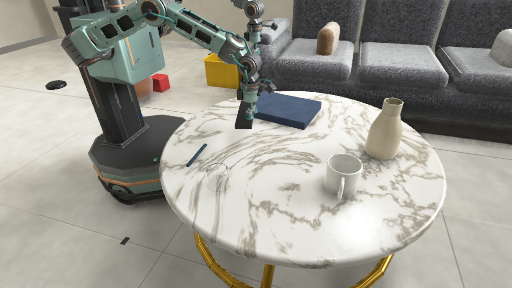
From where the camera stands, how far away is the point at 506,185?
5.024 ft

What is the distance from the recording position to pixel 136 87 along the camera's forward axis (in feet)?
7.779

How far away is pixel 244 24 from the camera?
3580 millimetres

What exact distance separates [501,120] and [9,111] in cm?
374.6

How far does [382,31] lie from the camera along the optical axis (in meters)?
2.351

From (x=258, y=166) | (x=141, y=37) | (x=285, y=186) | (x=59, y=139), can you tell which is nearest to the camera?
(x=285, y=186)

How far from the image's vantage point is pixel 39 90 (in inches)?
110.36

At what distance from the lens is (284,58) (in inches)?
82.90

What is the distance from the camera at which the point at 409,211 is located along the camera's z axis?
76.9cm

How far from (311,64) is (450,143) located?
1.079 meters

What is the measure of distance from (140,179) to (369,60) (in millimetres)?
1709

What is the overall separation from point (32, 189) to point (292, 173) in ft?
5.083

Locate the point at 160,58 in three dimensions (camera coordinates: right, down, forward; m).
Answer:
(-0.459, -0.411, 1.345)

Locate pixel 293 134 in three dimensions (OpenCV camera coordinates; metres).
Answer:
(0.149, -0.038, 1.111)

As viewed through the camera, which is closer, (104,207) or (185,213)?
(185,213)

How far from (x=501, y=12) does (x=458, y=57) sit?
467mm

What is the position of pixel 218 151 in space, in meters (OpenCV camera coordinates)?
(-0.137, 0.027, 1.025)

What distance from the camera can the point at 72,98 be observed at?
2.623m

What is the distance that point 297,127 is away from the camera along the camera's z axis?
1143mm

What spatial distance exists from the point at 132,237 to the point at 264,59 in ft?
4.907

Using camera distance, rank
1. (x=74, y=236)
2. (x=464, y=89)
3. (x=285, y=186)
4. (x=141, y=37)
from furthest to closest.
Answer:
(x=464, y=89), (x=74, y=236), (x=141, y=37), (x=285, y=186)

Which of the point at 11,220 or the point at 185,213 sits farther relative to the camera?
the point at 11,220
